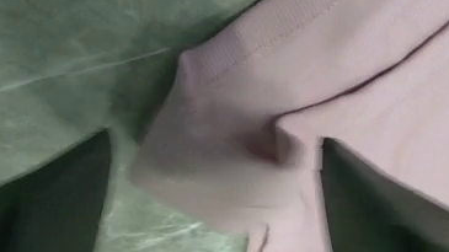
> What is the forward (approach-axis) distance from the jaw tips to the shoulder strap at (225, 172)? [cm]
4.1
